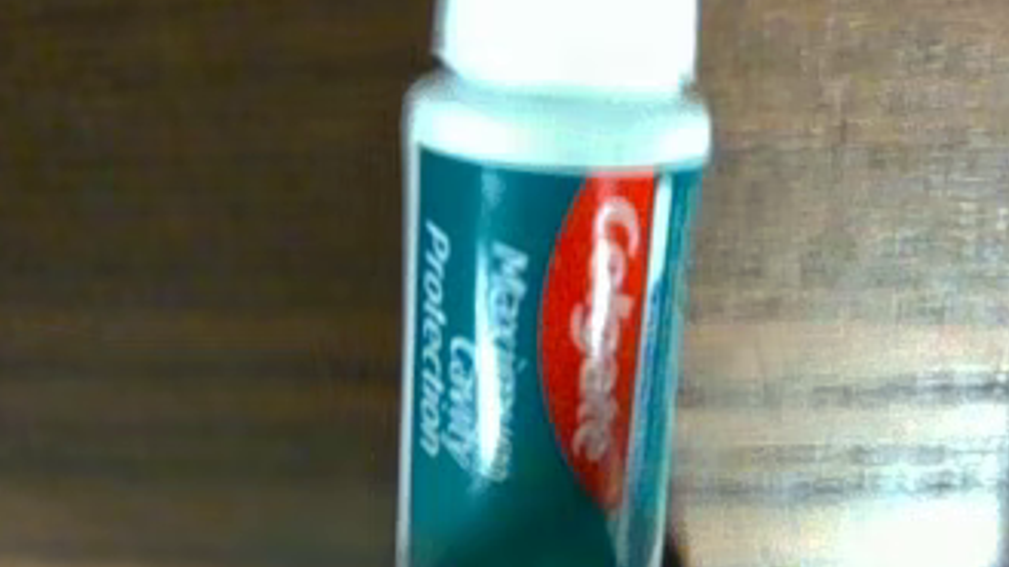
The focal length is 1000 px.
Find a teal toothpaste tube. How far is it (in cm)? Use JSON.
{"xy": [556, 121], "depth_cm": 6.9}
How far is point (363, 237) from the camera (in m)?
0.09
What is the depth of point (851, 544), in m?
0.10
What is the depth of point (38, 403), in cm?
10.0
